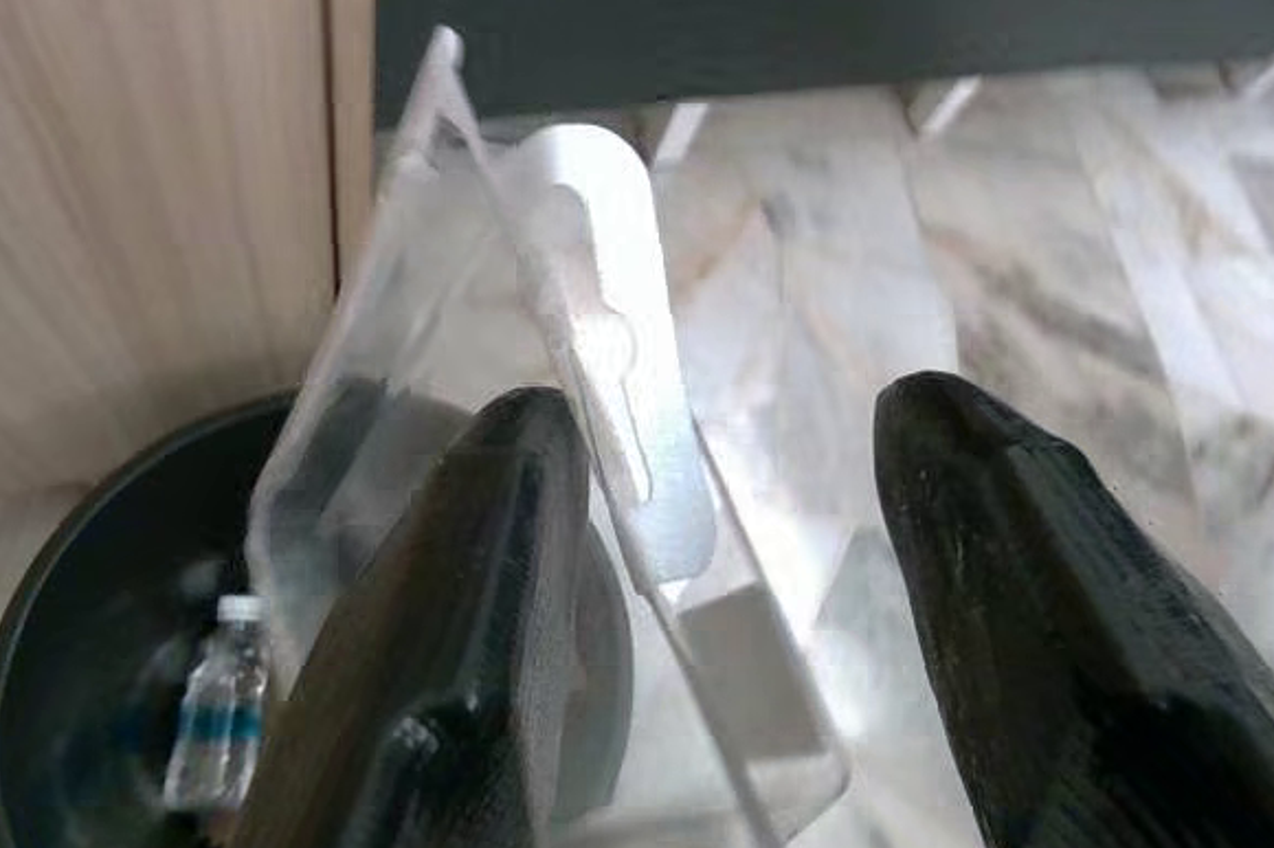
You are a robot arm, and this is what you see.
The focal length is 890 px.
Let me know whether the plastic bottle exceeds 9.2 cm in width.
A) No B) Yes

A

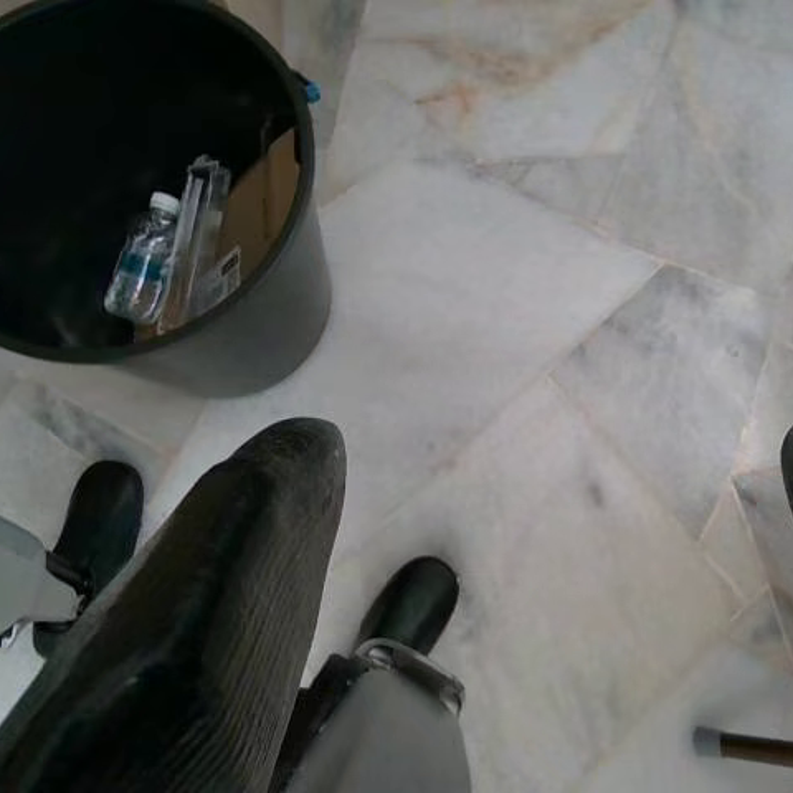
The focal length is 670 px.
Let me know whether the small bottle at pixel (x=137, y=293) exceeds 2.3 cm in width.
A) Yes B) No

A

